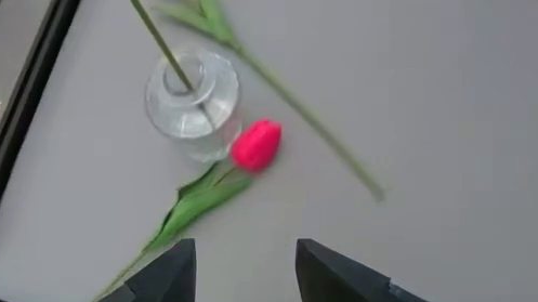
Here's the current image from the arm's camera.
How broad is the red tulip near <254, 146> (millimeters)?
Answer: approximately 34 mm
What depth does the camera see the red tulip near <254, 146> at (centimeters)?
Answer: approximately 28.8 cm
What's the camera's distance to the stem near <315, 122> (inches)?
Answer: approximately 12.1 in
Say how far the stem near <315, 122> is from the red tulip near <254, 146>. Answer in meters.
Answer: approximately 0.063 m
